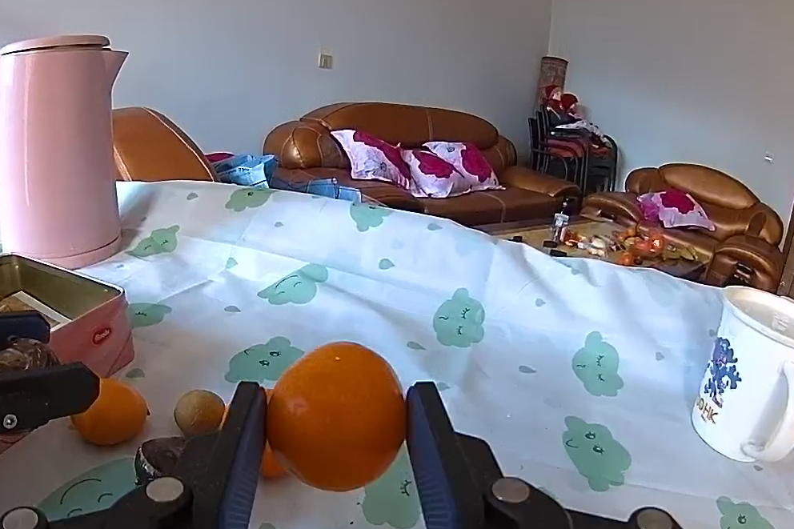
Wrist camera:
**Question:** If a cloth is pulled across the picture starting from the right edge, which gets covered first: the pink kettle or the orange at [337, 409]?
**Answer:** the orange

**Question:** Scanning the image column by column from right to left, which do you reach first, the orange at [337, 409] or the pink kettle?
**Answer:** the orange

